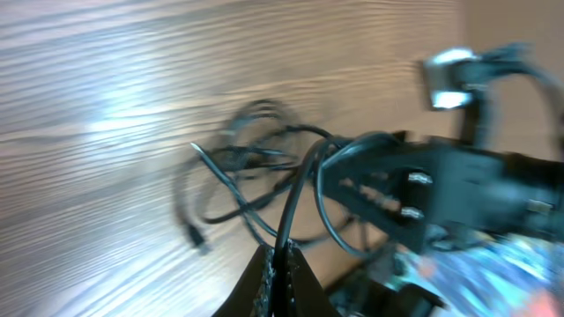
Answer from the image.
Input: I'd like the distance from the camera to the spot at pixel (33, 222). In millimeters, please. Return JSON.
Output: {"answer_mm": 273}
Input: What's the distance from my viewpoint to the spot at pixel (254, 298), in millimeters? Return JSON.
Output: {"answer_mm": 61}
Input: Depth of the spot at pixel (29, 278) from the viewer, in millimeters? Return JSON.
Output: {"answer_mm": 275}
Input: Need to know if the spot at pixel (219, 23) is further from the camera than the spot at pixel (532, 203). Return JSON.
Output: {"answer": true}
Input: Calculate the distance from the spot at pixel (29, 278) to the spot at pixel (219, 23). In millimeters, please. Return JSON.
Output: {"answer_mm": 347}
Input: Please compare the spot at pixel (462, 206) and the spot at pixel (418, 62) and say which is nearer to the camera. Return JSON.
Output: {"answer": "spot at pixel (462, 206)"}
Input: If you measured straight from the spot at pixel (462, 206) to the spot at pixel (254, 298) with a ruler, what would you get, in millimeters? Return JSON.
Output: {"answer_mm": 149}
